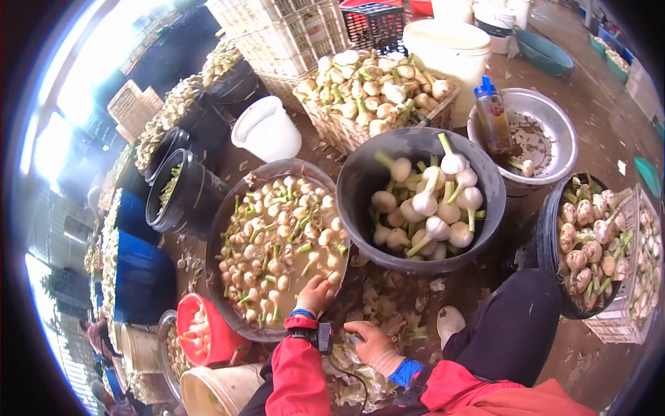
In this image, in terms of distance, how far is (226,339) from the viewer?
53.9 cm

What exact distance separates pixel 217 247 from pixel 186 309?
292 millimetres

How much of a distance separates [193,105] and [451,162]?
142.0cm

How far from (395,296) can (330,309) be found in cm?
21.3

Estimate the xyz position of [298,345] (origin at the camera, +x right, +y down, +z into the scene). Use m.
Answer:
(-0.103, 0.251, 0.348)

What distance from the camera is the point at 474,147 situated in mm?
378

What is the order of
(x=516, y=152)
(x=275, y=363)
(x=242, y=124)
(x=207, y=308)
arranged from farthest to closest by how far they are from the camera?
1. (x=242, y=124)
2. (x=207, y=308)
3. (x=516, y=152)
4. (x=275, y=363)

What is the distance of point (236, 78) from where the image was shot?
1004 mm

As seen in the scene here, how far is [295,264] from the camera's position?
0.632 metres

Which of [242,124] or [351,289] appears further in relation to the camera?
[242,124]

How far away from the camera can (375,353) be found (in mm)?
329

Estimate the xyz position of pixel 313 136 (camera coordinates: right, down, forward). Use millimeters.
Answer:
(-203, -408, 1071)

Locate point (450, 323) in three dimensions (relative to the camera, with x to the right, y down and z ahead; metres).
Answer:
(0.289, 0.322, 0.526)

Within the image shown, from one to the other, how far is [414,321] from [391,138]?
519mm

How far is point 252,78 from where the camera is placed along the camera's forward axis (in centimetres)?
111.5

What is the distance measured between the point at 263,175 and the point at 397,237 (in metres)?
0.573

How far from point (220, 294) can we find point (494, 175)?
91.8 centimetres

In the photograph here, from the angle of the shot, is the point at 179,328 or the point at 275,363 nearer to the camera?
the point at 275,363

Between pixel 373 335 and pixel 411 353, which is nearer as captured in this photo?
pixel 373 335

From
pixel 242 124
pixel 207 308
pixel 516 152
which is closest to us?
pixel 516 152

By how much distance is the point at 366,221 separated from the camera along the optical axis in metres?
0.539

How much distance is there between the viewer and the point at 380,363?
0.319 meters

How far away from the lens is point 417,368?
30.1 centimetres
